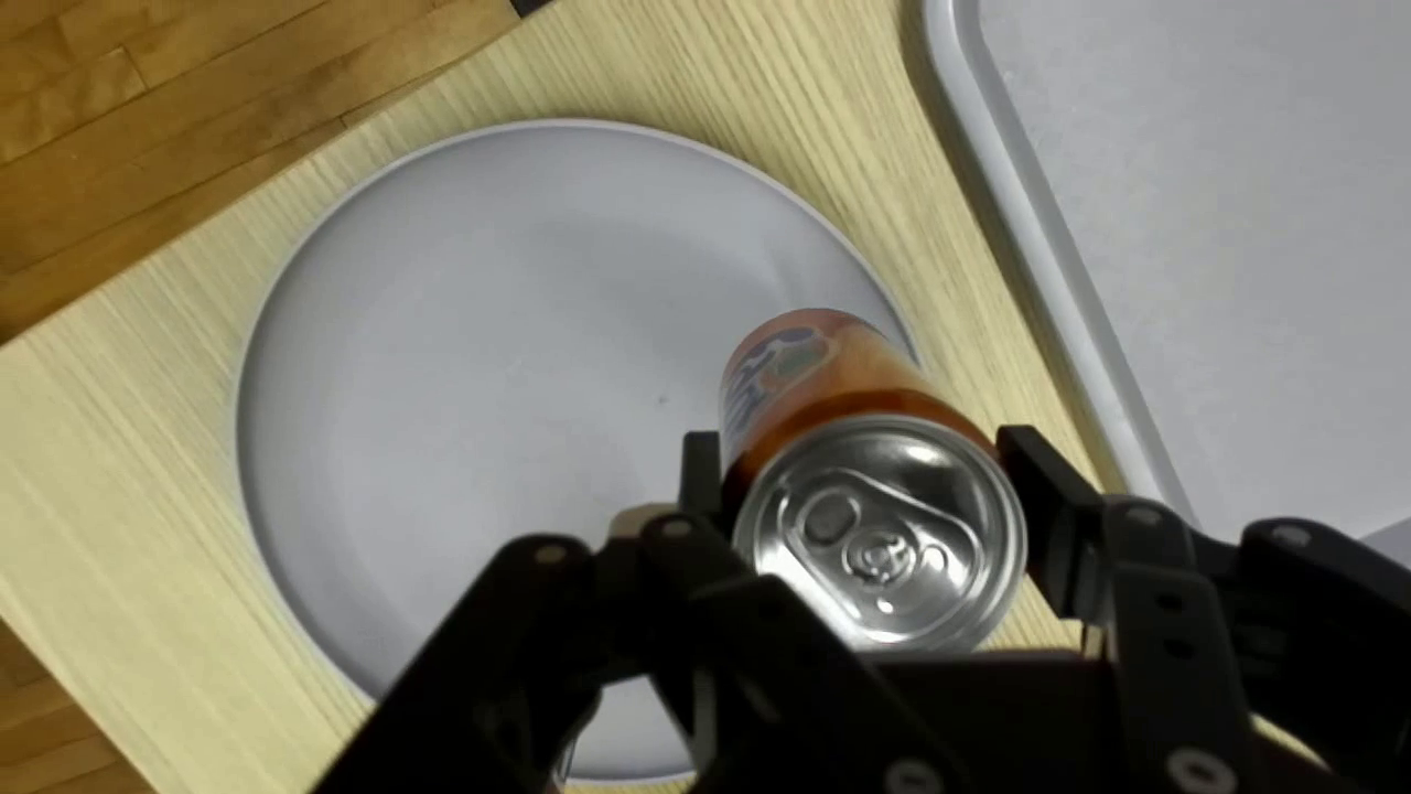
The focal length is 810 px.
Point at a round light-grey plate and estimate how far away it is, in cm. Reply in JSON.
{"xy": [516, 301], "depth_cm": 29.5}
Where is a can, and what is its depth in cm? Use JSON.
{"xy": [869, 492], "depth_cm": 14.2}
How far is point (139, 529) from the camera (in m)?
0.332
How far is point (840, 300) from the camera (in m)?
0.286
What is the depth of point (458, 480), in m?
0.316
